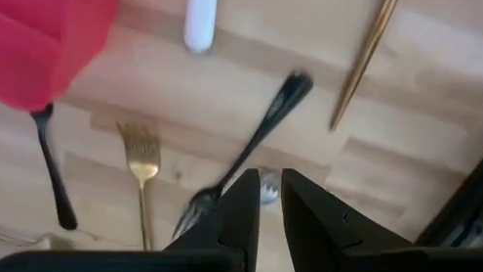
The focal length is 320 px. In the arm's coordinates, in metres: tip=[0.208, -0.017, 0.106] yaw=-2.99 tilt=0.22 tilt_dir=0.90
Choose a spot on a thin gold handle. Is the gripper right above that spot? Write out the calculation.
Thin gold handle: at (376, 36)
Spot straight below the gripper: (291, 74)
Error right in the picture ≈ 0.049 m
Error up in the picture ≈ 0.026 m
Picture right, in the arm's axes = (cos(yaw), sin(yaw)) = (cos(-2.99), sin(-2.99)) = (-0.989, -0.151)
Picture up, in the arm's axes = (-sin(yaw), cos(yaw)) = (0.151, -0.989)
Move = error right × picture right + error up × picture up = 0.049 × (-0.989, -0.151) + 0.026 × (0.151, -0.989) = (-0.045, -0.033) m
New position = tip + move = (0.208, -0.017) + (-0.045, -0.033) = (0.163, -0.050) m
Length of the move = √((-0.045)² + (-0.033)²) = 0.056 m
Lined up (within 0.02 m)? 0.056 ≥ 0.02, so no
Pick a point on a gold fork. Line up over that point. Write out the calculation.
Gold fork: at (141, 168)
Spot straight below the gripper: (291, 74)
Error right in the picture ≈ -0.116 m
Error up in the picture ≈ -0.083 m
Picture right, in the arm's axes = (cos(yaw), sin(yaw)) = (cos(-2.99), sin(-2.99)) = (-0.989, -0.151)
Picture up, in the arm's axes = (-sin(yaw), cos(yaw)) = (0.151, -0.989)
Move = error right × picture right + error up × picture up = -0.116 × (-0.989, -0.151) + (-0.083) × (0.151, -0.989) = (0.102, 0.100) m
New position = tip + move = (0.208, -0.017) + (0.102, 0.100) = (0.310, 0.083) m
Length of the move = √(0.102² + 0.100²) = 0.143 m
Already lined up (within 0.02 m)? 0.143 ≥ 0.02, so no
